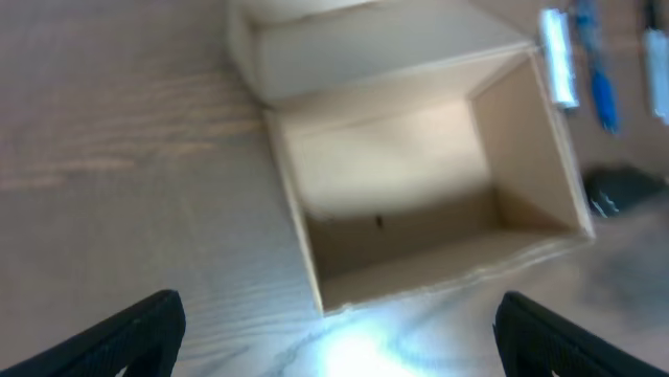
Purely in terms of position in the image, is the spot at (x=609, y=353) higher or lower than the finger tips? Lower.
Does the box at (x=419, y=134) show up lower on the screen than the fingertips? No.
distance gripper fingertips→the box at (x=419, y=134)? About 25.9 centimetres.
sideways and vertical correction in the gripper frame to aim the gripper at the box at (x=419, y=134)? 8.0 centimetres to the right, then 2.4 centimetres down.
